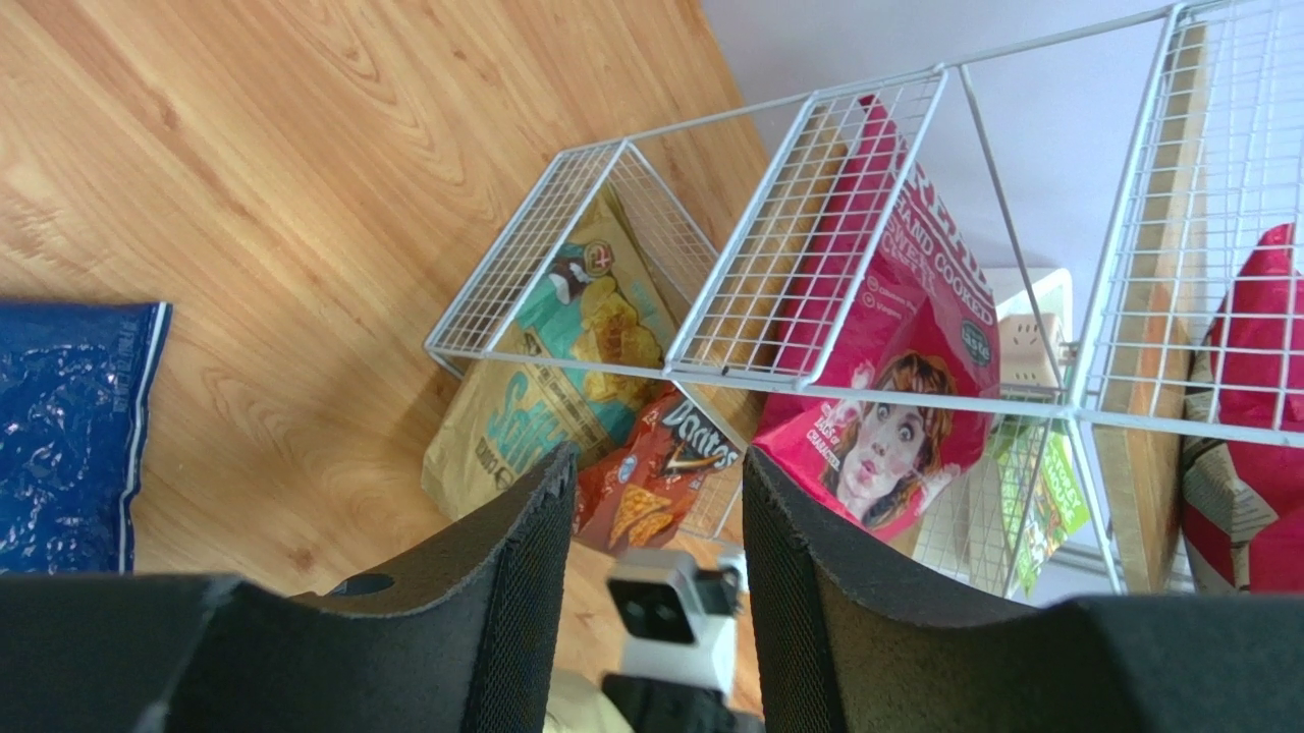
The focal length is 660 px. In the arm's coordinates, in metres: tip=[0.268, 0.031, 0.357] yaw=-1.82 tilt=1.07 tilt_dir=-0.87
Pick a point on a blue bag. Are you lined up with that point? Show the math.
Blue bag: pixel (78, 349)
Where the gripper would land if it went straight down: (237, 370)
Gap right in the picture ≈ -0.073 m
Gap up in the picture ≈ 0.014 m
Picture right, in the arm's axes = (cos(yaw), sin(yaw)) = (cos(-1.82), sin(-1.82)) = (-0.247, -0.969)
Picture up, in the arm's axes = (-sin(yaw), cos(yaw)) = (0.969, -0.247)
Move = gap right × picture right + gap up × picture up = -0.073 × (-0.247, -0.969) + 0.014 × (0.969, -0.247) = (0.032, 0.067) m
Goal = tip + move = (0.268, 0.031) + (0.032, 0.067) = (0.300, 0.098) m
Distance to move = √(0.032² + 0.067²) = 0.074 m
Lined up (within 0.02 m)? 0.074 ≥ 0.02, so no
